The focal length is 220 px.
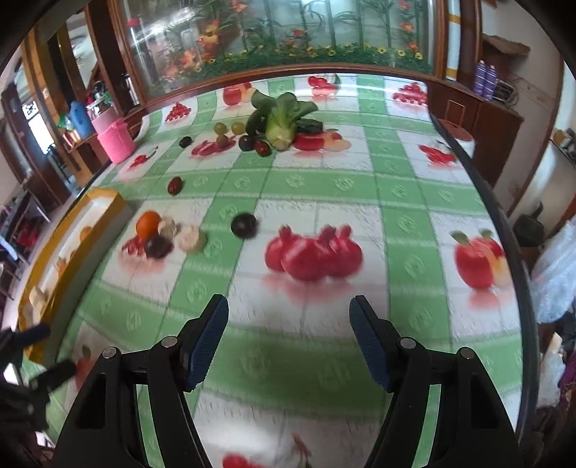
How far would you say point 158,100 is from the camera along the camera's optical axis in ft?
3.323

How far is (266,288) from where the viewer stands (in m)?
0.182

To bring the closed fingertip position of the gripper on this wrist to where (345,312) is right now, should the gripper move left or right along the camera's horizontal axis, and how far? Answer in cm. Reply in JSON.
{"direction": "right", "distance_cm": 4.4}

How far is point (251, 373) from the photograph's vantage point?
0.140 m

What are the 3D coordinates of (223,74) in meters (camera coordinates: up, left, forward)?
(0.920, 0.349, 0.940)

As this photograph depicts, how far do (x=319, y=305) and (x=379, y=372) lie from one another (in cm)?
10.0

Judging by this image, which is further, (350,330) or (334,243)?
(334,243)

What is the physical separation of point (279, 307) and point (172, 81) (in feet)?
4.831

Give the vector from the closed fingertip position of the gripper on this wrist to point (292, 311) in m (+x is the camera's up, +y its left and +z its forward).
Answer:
(-0.019, -0.004, 0.038)

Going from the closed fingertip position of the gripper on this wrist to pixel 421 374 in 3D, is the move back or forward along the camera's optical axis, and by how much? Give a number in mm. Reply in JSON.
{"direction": "back", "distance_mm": 76}

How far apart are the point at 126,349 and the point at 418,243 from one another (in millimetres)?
302

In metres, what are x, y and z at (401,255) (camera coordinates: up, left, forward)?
(-0.013, -0.105, 0.182)

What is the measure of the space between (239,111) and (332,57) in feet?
2.722

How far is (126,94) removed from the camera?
1.005m

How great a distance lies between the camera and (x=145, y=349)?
0.155m

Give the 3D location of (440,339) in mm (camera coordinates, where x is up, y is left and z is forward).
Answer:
(-79, -122, 131)

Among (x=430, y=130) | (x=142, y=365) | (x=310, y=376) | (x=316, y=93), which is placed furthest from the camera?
(x=316, y=93)

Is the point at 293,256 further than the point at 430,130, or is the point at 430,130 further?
the point at 430,130

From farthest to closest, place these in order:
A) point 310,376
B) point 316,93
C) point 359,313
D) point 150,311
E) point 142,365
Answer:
1. point 316,93
2. point 150,311
3. point 310,376
4. point 359,313
5. point 142,365

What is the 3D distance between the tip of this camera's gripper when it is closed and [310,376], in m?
0.062

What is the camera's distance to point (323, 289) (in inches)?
6.86

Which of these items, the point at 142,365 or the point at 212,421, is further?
the point at 212,421

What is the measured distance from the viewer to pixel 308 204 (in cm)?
23.3

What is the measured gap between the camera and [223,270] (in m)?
0.197

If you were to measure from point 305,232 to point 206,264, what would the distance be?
0.330ft

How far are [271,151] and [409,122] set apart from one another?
0.916 ft

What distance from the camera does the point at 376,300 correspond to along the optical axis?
162mm
